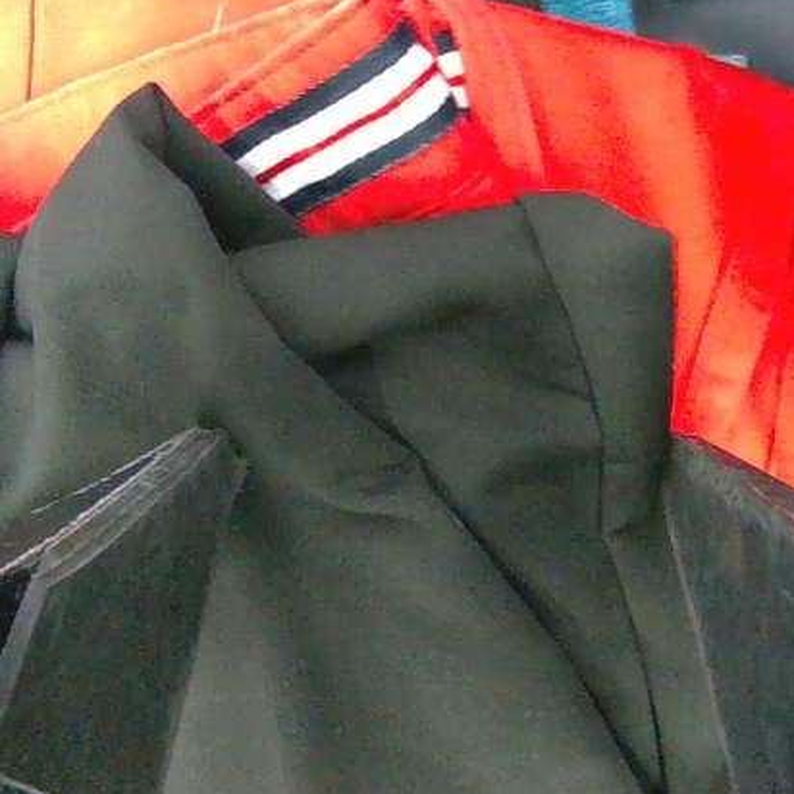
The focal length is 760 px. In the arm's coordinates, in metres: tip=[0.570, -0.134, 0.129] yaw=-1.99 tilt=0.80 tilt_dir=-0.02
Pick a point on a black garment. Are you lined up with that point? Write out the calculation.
Black garment: at (424, 467)
Spot straight below the gripper: (447, 447)
Error right in the picture ≈ 0.002 m
Error up in the picture ≈ 0.001 m
Picture right, in the arm's axes = (cos(yaw), sin(yaw)) = (cos(-1.99), sin(-1.99)) = (-0.407, -0.913)
Picture up, in the arm's axes = (-sin(yaw), cos(yaw)) = (0.913, -0.407)
Move = error right · picture right + error up · picture up = 0.002 · (-0.407, -0.913) + 0.001 · (0.913, -0.407) = (0.000, -0.002) m
Target = tip + move = (0.570, -0.134) + (0.000, -0.002) = (0.570, -0.136) m
Length of the move = √(0.000² + (-0.002)²) = 0.002 m
Lined up (within 0.02 m)? 0.002 < 0.02, so yes
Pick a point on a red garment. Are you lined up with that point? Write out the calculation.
Red garment: at (694, 178)
Spot straight below the gripper: (447, 447)
Error right in the picture ≈ 0.042 m
Error up in the picture ≈ 0.053 m
Picture right, in the arm's axes = (cos(yaw), sin(yaw)) = (cos(-1.99), sin(-1.99)) = (-0.407, -0.913)
Picture up, in the arm's axes = (-sin(yaw), cos(yaw)) = (0.913, -0.407)
Move = error right · picture right + error up · picture up = 0.042 · (-0.407, -0.913) + 0.053 · (0.913, -0.407) = (0.031, -0.060) m
Target = tip + move = (0.570, -0.134) + (0.031, -0.060) = (0.601, -0.194) m
Length of the move = √(0.031² + (-0.060)²) = 0.068 m
Lined up (within 0.02 m)? 0.068 ≥ 0.02, so no
